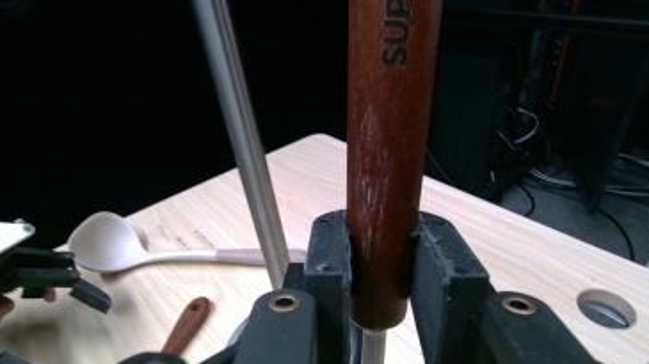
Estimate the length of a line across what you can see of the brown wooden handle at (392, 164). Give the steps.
Actual size ≈ 1.7 cm
Opposite edges: (348, 164), (424, 165)
Size in the image = √((424 - 348)² + (165 - 164)²) = 76 px
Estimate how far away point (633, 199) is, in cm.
156.5
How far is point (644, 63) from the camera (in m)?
1.033
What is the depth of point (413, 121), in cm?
7.8
